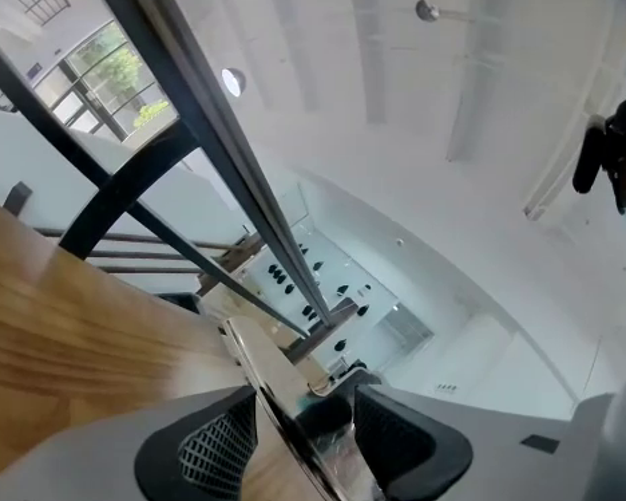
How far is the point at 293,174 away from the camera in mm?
3447

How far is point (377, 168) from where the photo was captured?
2580 millimetres

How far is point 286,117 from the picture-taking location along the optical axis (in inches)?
164.45

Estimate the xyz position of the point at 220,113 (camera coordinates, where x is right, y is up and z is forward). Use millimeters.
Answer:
(-153, 239, 302)

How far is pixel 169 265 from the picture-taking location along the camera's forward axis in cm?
185.2

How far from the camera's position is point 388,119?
2.991m

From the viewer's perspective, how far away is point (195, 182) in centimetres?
172.8

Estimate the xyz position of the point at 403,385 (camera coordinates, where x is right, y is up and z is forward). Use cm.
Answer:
(146.1, -206.6, 257.3)

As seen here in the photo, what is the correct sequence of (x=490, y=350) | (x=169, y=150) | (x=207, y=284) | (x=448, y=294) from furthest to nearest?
(x=448, y=294)
(x=207, y=284)
(x=490, y=350)
(x=169, y=150)

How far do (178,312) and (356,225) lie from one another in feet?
14.385

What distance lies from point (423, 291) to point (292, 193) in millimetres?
3138

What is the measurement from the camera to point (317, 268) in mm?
4282

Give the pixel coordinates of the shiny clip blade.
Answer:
(268, 373)

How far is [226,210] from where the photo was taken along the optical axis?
2.155 m

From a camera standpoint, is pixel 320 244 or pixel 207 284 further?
pixel 320 244

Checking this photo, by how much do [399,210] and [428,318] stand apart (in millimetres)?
2252

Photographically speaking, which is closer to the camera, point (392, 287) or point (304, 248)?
point (392, 287)

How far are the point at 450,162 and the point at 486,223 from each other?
3.440 feet
